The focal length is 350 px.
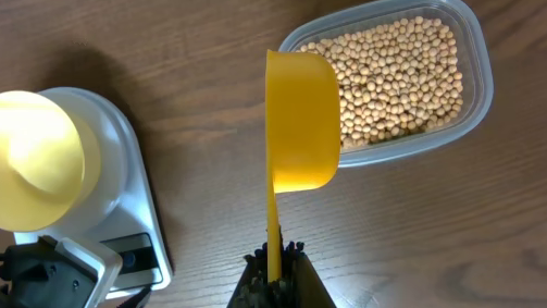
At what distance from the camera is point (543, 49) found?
32.8cm

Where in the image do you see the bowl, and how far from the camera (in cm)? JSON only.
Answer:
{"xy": [16, 155], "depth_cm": 33.1}

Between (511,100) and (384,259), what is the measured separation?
192 millimetres

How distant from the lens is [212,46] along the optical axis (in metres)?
0.357

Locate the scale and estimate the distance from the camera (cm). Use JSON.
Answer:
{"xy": [136, 220], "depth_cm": 34.6}

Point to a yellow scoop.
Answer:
(302, 122)

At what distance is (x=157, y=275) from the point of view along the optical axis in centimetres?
35.2

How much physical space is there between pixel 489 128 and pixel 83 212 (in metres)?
0.395

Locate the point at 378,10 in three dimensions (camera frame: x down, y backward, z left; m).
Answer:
(-0.111, -0.274, -0.081)

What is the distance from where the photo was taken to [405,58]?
29.0cm

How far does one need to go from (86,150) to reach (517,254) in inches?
15.86

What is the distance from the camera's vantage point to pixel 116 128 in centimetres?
33.5

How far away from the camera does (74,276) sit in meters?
0.234

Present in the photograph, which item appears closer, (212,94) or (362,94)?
(362,94)

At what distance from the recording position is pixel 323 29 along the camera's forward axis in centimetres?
28.1

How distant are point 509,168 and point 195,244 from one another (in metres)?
0.316

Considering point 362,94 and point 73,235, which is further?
point 73,235

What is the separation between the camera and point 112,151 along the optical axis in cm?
33.1

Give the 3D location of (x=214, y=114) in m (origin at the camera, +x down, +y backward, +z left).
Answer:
(-0.040, -0.359, 0.060)

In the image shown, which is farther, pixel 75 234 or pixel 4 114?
pixel 75 234
